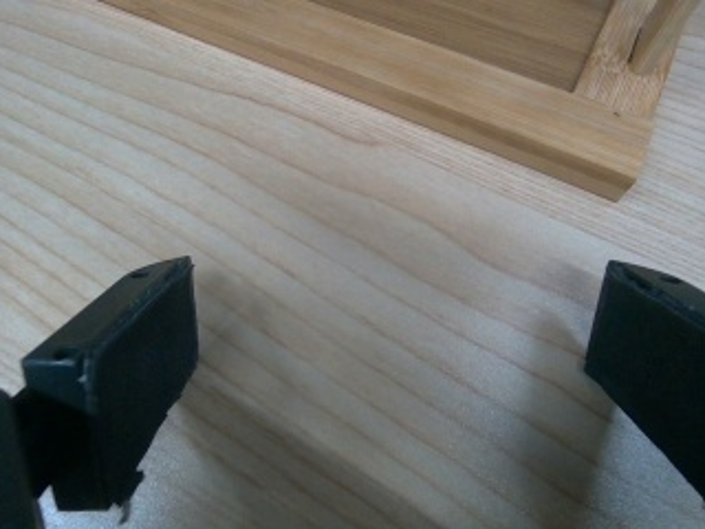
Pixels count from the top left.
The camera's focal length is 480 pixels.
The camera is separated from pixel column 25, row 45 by 145 mm.
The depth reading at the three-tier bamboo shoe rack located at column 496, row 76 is 126 mm.
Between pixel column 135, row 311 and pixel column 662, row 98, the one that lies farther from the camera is pixel column 662, row 98.
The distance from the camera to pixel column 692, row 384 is 66 mm.
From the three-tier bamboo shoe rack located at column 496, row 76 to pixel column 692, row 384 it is 89 mm.
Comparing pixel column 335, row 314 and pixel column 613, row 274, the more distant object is pixel column 335, row 314.
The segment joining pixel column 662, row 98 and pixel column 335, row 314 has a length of 113 mm.
